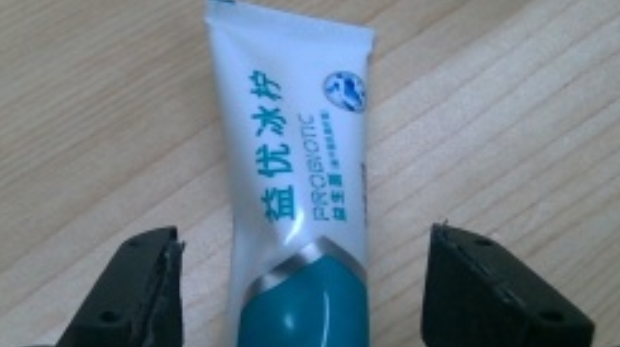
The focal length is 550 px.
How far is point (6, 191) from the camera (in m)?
0.154
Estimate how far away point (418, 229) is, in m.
0.141
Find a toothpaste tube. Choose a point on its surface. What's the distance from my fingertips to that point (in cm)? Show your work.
Where the fingertips would meet: at (292, 274), depth ≈ 11.4 cm
Toothpaste tube: at (287, 56), depth ≈ 13.8 cm
Forward = object depth − fingertip depth = 13.8 − 11.4 = 2.4 cm
Right of the fingertips ≈ 0.1 cm
Down from the fingertips ≈ -5.3 cm
Straight-line distance = √(forward² + right² + down²) = √(2.4² + 0.1² + (-5.3)²) = 5.8 cm
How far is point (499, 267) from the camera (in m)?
0.082
